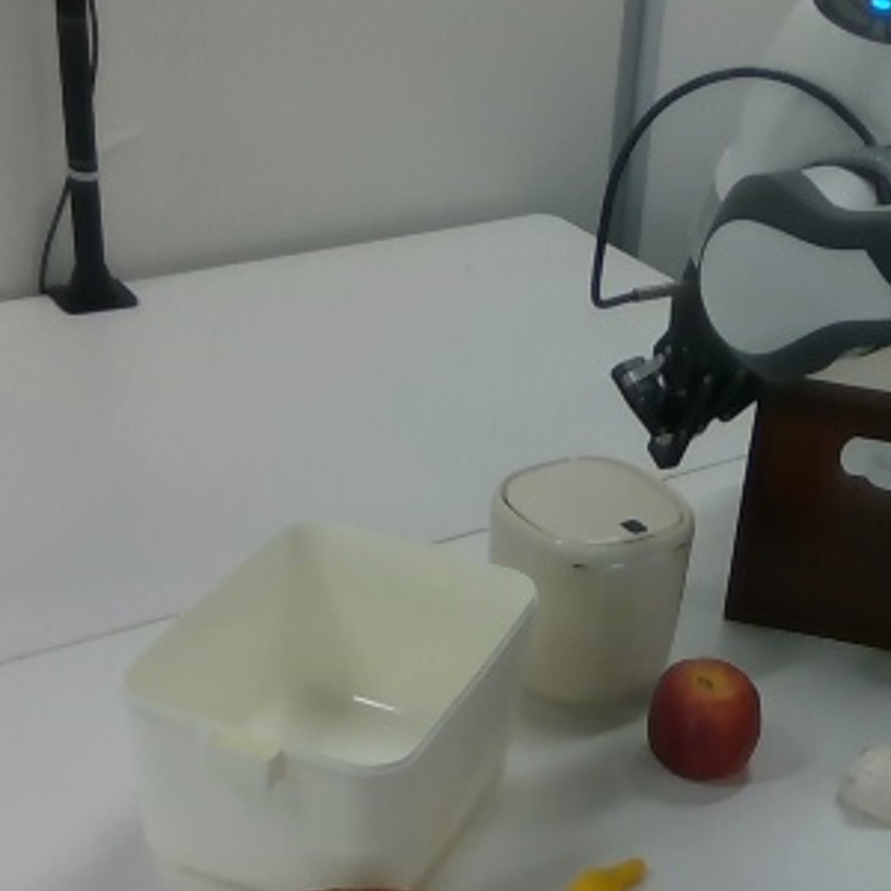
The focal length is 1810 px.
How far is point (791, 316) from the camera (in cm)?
86.5
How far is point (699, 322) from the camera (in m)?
1.065
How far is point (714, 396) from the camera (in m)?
1.144
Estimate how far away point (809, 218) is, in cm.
84.8
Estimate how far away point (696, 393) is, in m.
1.123
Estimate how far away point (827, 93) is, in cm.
91.7
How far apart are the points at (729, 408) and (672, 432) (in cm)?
3.9
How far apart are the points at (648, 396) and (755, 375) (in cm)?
8.7
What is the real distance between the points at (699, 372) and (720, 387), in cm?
3.2
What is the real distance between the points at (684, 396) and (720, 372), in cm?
3.0
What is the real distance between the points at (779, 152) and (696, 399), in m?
0.208
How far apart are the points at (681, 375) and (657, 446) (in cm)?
8.1
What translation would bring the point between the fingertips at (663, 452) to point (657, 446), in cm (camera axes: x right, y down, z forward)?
-0.5, -0.1, -2.3
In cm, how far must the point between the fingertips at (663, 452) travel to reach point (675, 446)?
2.5
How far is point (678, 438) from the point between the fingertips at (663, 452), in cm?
3.3
